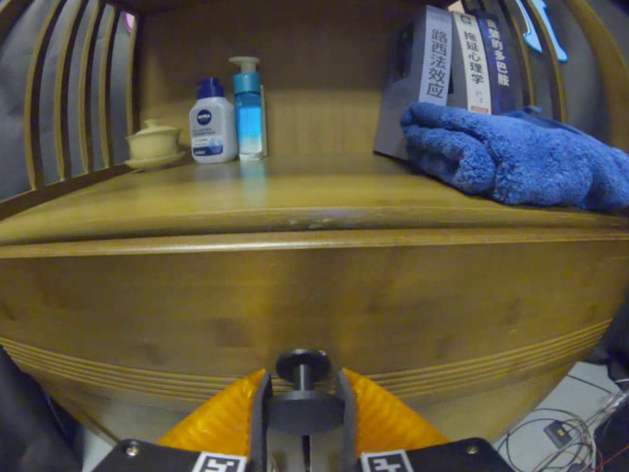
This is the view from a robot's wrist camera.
At what distance from the camera does the blue towel @ x=523, y=157 appear, in inches?
Roughly 5.2in.
At what distance from the camera does the drawer @ x=301, y=311 appear, in inches?
Roughly 5.3in.
At what distance from the camera does the spot at x=355, y=315 appear, in inches?
Roughly 5.4in.
At what distance from the camera does the countertop @ x=263, y=199 appear, in inches?
Roughly 6.2in.
At what distance from the camera does the lidded cup @ x=153, y=143 appear, in inches?
Roughly 13.7in.
At what distance from the camera does the spot at x=124, y=222 appear, in inches?
Roughly 5.2in.
At what distance from the camera does the spot at x=351, y=153 appear, in inches?
Roughly 17.6in.
farther from camera: the spot at x=406, y=65 or the spot at x=380, y=136?
The spot at x=380, y=136.
